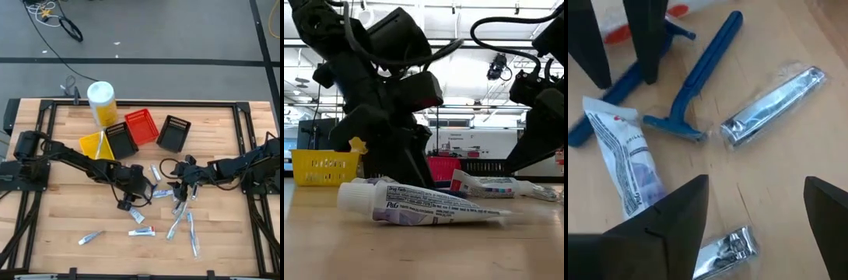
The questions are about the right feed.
Operator: how do i move the hand so it points straight at the tube @ 624,159, left/right and up/down
(in cm)
Robot: Left: 7 cm / up: 0 cm
Operator: Estimate how much forward motion is left before the fingertips draw level with the razor @ 692,78. (in cm)
Robot: 7 cm
Operator: In the wrist camera's image, what's the vertical gap between the razor @ 692,78 and the gripper's pointing direction, in cm?
Robot: Up: 4 cm
Operator: In its own camera frame, must the tool tip rise or drop to point straight at the packeted clipper @ 723,253?
Robot: Down
Operator: Would moving the gripper 1 cm in its pointing direction leave it still before the tube @ 624,159?
Robot: Yes
Operator: If I wanted my jaws lined up with the razor @ 692,78, how far would I slide sideways, in cm?
Robot: Left: 4 cm
Operator: How should I move, left or right, to get my gripper in line with the packeted clipper @ 723,253?
Robot: Left
